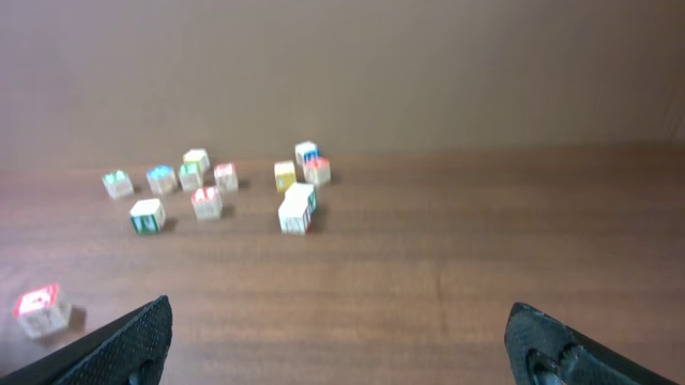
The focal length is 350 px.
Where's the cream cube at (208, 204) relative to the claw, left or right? left
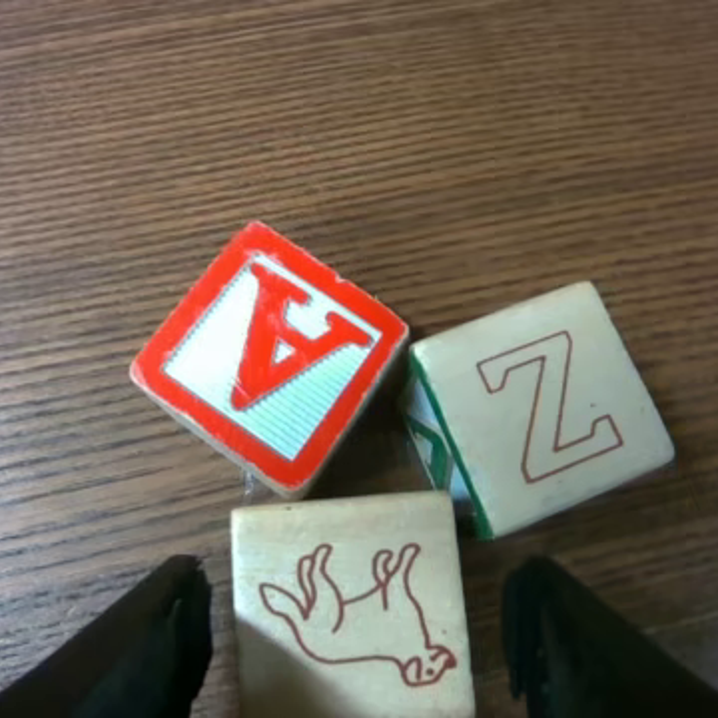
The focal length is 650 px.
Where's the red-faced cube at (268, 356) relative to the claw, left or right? left
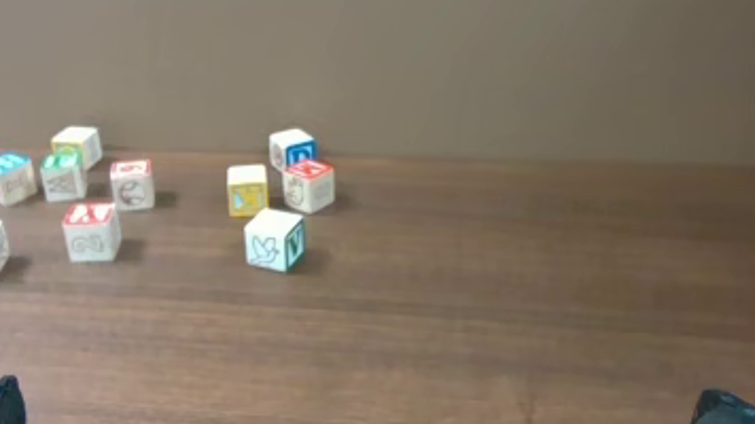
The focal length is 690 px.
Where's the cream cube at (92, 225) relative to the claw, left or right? left
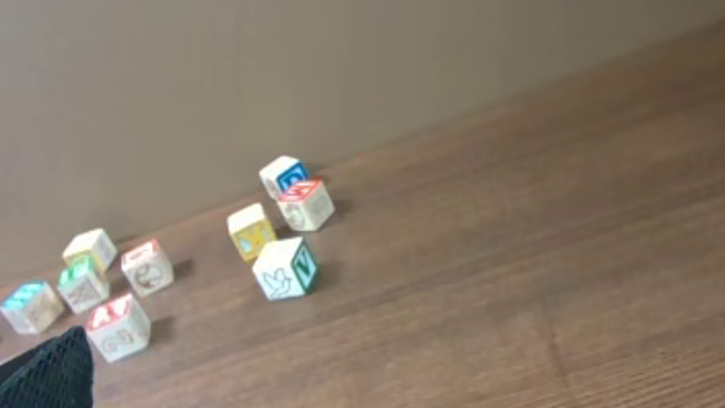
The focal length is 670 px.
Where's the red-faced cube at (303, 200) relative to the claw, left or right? left
